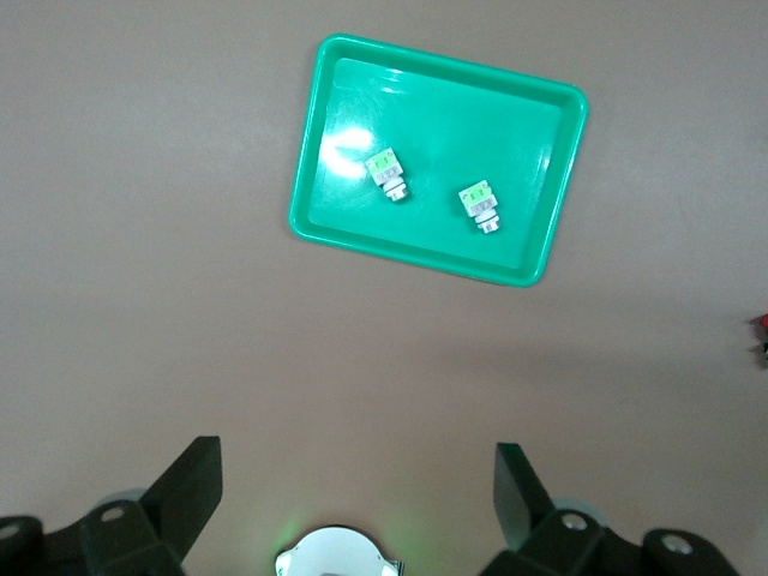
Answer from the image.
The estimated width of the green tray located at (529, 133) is 337 millimeters.
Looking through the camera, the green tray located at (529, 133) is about 591 millimeters away.
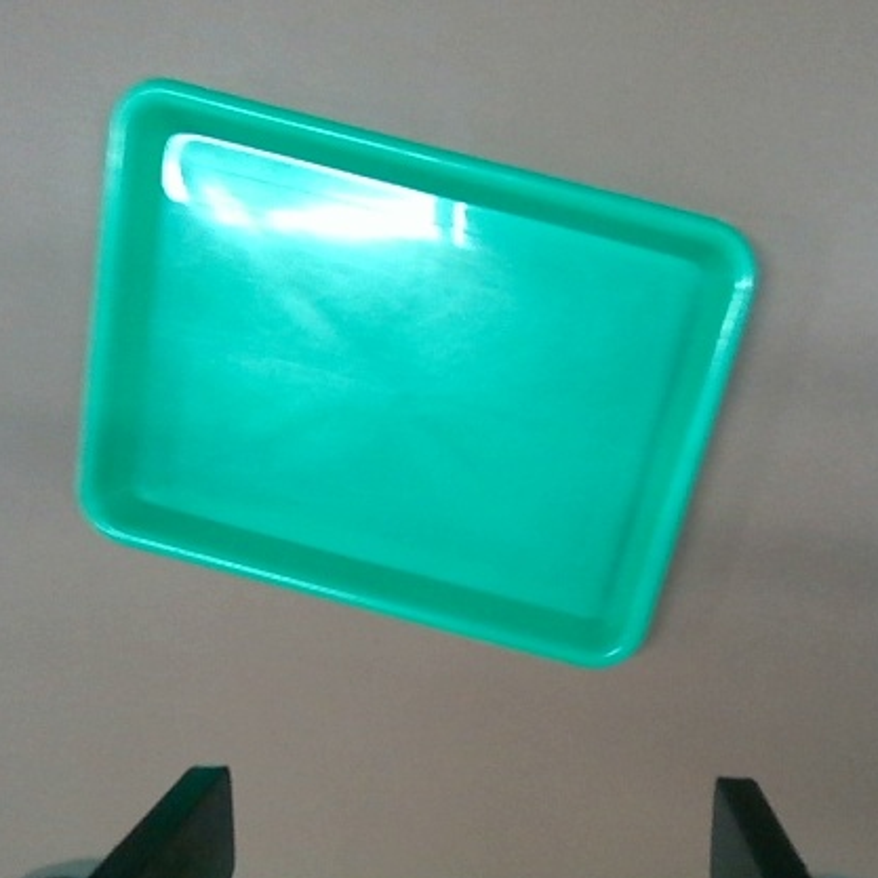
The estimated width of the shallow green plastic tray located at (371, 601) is 338 millimeters.
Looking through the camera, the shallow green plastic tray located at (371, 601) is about 473 millimeters away.
